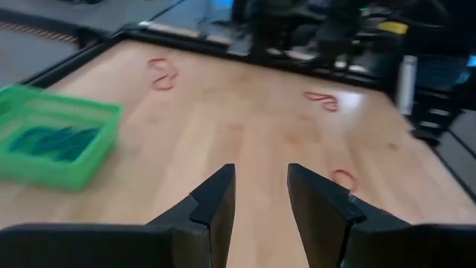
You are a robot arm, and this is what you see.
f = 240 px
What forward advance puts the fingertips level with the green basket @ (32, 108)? 21.6 centimeters
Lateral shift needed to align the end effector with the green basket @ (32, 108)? 28.9 centimeters to the left
